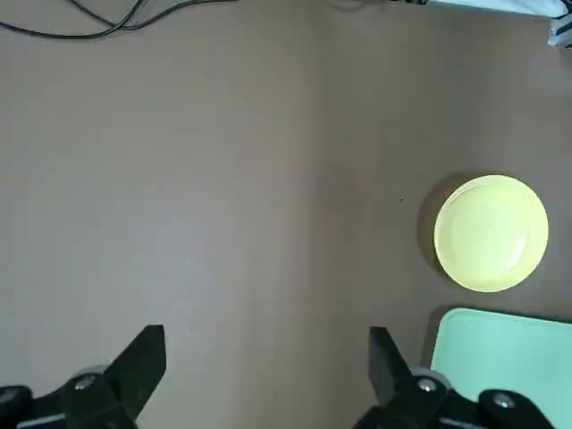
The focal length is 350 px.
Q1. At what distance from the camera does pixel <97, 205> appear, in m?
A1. 0.526 m.

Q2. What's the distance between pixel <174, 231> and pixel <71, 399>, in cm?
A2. 46.2 cm.

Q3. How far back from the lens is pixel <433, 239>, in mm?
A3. 555 mm.

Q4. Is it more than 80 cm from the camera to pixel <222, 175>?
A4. No.

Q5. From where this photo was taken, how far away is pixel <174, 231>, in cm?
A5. 53.5 cm.

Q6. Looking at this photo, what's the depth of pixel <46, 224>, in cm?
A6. 52.5 cm.

